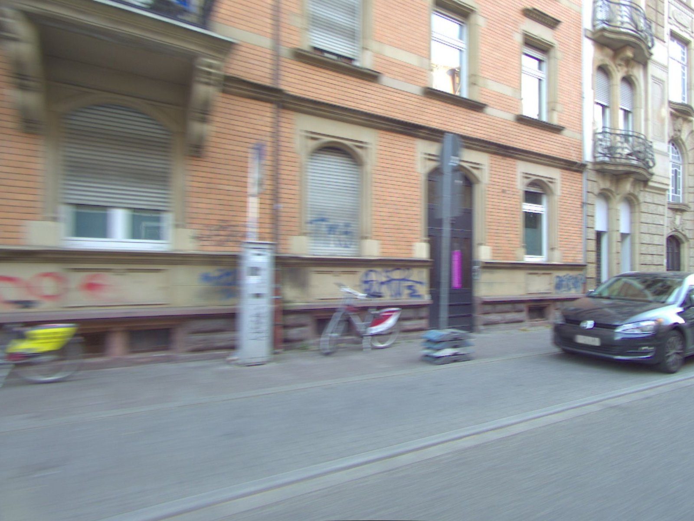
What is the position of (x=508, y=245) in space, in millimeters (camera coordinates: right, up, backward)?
(3862, 341, -9959)

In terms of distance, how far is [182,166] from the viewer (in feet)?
21.4

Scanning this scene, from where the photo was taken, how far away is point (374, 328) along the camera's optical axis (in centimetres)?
748

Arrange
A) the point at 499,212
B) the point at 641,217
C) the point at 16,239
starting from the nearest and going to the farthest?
1. the point at 16,239
2. the point at 499,212
3. the point at 641,217

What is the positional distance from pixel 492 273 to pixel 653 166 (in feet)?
25.5

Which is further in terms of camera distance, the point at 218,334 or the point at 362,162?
the point at 362,162

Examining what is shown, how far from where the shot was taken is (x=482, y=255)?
9571 mm

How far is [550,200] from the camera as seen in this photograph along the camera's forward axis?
1077cm

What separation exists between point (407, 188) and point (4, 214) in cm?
627

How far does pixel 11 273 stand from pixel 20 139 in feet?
5.26

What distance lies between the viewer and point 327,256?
762 cm

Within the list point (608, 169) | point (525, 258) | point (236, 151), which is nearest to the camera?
point (236, 151)

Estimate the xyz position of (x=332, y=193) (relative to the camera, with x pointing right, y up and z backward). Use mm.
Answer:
(-267, 1194, -8005)

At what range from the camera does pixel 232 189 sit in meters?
6.83

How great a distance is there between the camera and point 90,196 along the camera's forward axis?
20.3 ft

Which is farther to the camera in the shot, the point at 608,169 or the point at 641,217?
the point at 641,217

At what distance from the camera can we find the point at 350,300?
7620mm

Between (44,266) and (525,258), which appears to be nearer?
(44,266)

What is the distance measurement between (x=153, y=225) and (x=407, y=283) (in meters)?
4.63

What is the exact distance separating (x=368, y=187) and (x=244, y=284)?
3.12 m

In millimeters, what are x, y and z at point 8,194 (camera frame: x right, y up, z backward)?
(-4153, 774, -5591)

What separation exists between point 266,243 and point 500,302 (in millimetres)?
5962

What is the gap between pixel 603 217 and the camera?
40.0 feet
